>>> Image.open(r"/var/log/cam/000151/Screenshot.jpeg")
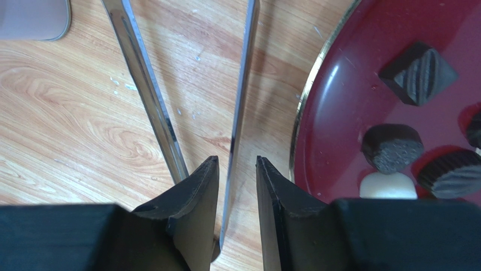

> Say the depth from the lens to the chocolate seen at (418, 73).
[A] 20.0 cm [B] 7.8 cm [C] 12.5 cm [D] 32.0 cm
C
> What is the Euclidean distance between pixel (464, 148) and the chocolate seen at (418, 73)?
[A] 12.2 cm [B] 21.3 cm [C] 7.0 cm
C
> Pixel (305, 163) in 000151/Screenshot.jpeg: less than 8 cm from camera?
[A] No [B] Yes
A
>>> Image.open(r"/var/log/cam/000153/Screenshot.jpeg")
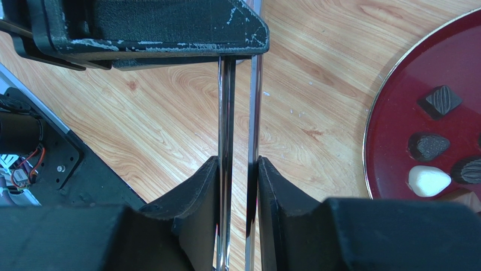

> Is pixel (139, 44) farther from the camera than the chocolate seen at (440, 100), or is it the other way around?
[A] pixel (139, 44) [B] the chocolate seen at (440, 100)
B
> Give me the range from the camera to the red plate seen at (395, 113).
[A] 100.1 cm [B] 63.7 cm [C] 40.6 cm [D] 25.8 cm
D
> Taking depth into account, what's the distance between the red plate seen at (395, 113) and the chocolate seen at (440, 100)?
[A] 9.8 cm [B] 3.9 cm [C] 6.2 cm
B
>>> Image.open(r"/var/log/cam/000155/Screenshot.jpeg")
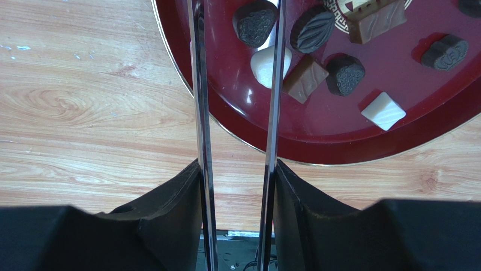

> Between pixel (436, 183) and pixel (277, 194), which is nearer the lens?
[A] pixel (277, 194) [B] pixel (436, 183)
A
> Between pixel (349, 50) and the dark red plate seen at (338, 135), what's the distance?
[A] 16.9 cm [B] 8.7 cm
B
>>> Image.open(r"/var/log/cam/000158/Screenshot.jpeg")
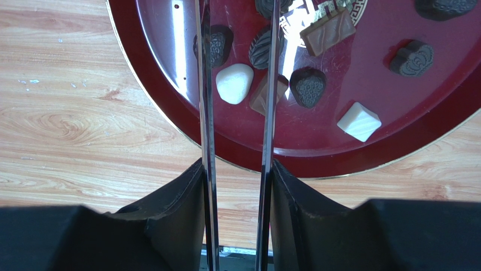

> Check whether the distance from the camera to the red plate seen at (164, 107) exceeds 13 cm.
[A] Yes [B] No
A
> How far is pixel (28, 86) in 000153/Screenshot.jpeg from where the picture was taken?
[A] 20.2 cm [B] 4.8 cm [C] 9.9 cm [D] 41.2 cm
D
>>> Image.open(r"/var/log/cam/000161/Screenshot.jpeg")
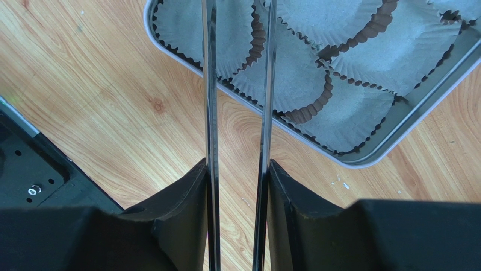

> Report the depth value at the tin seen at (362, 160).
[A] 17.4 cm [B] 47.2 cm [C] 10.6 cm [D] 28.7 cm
A
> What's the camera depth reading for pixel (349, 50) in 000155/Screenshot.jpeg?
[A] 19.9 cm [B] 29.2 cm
A
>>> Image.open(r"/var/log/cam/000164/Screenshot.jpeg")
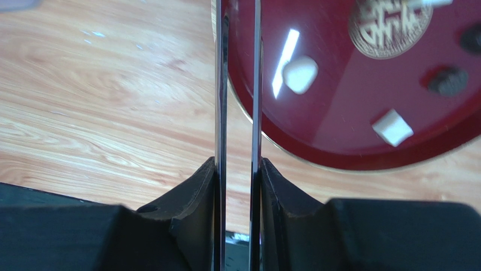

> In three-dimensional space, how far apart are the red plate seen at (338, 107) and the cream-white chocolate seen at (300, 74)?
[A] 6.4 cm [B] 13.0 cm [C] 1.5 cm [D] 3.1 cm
A
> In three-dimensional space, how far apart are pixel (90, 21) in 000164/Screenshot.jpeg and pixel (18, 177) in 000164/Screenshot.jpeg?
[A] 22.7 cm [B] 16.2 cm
A
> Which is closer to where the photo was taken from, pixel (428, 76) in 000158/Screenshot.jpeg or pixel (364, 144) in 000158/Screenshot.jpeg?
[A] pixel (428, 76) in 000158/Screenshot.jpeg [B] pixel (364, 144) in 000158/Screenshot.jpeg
A
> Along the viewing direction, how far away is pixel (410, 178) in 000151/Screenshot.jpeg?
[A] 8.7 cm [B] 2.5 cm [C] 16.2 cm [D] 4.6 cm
C
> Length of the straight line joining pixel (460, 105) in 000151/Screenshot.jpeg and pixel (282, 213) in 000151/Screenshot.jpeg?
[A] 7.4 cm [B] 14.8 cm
B
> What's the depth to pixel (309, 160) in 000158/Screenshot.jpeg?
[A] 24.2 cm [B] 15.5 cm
A
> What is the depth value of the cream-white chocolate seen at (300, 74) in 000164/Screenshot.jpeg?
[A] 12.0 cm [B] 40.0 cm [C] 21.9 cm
C
